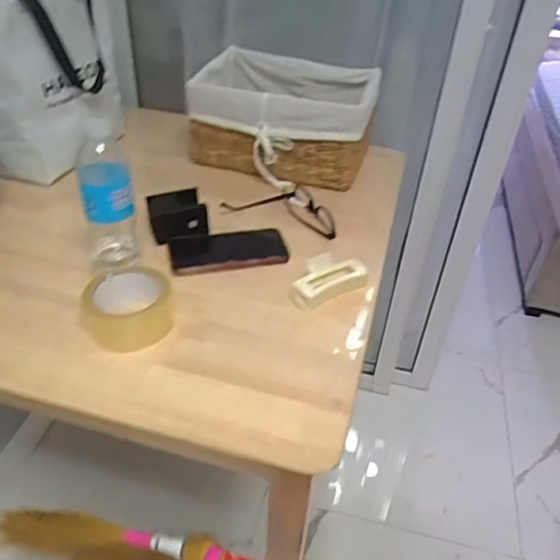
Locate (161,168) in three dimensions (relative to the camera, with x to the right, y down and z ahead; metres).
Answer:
(-0.225, -0.213, 1.002)

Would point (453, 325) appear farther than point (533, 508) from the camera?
Yes

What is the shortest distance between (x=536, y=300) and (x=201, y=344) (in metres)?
1.519

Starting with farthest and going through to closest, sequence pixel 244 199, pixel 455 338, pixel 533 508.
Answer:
pixel 455 338
pixel 533 508
pixel 244 199

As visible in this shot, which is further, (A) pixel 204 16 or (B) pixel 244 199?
(A) pixel 204 16

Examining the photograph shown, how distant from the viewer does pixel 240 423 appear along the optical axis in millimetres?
536

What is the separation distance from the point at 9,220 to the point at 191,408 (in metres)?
0.462

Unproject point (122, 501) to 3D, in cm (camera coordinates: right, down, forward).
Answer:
(-37.1, 52.4, 124.6)

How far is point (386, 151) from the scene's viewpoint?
102.8cm

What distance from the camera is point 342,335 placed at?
2.139ft

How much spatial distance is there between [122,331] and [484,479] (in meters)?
1.329

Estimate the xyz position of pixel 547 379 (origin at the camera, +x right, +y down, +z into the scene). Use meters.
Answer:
(0.819, 0.304, 1.614)

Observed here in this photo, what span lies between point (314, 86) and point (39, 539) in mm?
920

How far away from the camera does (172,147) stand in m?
1.014

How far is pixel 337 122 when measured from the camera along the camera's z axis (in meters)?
0.832

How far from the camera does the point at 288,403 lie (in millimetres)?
562

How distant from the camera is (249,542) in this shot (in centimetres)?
120.1

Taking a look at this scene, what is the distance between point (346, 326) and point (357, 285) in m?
0.064

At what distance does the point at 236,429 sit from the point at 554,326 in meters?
1.563

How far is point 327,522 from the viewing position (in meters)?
1.215

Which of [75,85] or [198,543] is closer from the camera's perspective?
[198,543]

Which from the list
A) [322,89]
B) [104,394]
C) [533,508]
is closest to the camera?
[104,394]

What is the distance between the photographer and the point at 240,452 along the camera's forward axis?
1.693 ft
